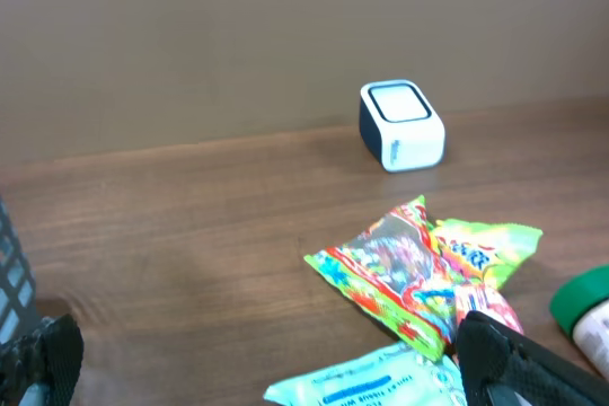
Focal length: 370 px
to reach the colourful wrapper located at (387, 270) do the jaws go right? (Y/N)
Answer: Y
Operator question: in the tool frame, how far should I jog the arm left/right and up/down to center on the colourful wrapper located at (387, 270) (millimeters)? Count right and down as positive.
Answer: 103, 122
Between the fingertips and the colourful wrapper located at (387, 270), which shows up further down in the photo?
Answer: the fingertips
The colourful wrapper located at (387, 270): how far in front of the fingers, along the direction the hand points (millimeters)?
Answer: 194
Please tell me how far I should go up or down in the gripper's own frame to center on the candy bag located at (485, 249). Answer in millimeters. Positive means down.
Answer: 105
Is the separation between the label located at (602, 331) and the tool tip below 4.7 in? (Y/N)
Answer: N
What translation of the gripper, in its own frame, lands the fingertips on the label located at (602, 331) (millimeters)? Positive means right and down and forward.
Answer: 223, 111, 110
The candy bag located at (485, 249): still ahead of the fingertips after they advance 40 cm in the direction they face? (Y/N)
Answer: N
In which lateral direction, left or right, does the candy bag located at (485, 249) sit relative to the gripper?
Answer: right
